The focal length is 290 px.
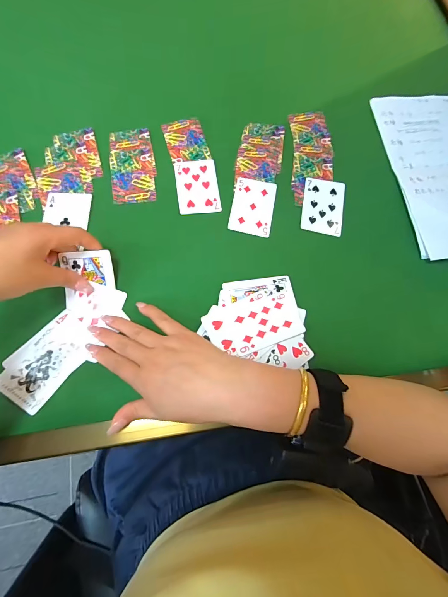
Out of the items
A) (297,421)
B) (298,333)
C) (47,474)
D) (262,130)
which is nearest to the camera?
(297,421)

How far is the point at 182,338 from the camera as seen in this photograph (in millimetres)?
300

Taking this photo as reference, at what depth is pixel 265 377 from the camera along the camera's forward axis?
0.832ft

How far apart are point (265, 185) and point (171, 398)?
0.31m

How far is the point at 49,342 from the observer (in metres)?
0.33

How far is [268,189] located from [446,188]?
267 mm

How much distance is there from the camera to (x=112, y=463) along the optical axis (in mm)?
449

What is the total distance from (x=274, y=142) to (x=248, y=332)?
0.978 ft

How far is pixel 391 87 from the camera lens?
0.61 m

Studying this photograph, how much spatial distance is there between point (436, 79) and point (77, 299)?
0.76 meters

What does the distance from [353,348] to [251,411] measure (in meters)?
0.25

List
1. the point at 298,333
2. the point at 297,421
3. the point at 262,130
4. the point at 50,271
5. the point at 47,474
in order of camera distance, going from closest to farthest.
the point at 297,421 < the point at 50,271 < the point at 298,333 < the point at 262,130 < the point at 47,474

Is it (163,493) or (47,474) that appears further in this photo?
(47,474)

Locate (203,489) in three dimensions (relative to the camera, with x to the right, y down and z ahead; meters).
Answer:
(-0.024, 0.222, 0.332)

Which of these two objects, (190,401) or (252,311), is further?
(252,311)

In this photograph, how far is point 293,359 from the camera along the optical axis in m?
0.33

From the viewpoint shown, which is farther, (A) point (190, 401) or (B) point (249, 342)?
(B) point (249, 342)

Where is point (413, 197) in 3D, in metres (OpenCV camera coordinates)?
(0.275, -0.147, 0.415)

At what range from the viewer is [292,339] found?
0.34m

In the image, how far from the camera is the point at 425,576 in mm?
164

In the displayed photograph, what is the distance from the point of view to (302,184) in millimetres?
418

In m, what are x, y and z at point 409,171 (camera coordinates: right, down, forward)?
(0.282, -0.193, 0.435)

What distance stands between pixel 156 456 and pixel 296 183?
1.474 ft
